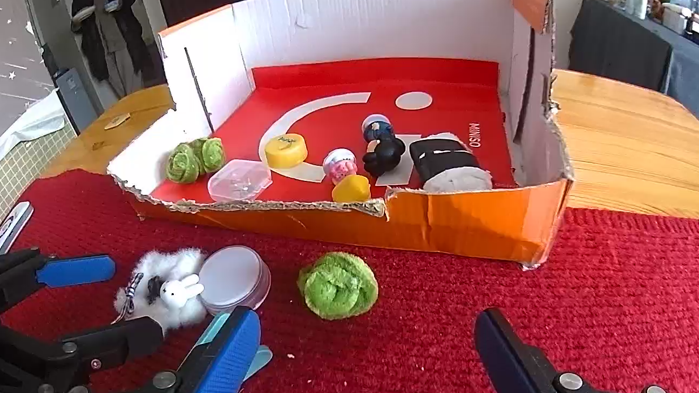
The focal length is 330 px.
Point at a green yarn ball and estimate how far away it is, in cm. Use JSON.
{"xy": [338, 284], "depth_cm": 12.6}
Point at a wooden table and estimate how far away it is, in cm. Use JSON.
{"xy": [638, 149], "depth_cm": 21.7}
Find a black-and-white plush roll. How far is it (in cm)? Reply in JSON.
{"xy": [449, 165], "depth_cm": 16.4}
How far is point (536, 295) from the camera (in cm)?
13.9
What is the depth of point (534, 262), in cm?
14.7
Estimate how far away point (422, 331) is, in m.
0.14
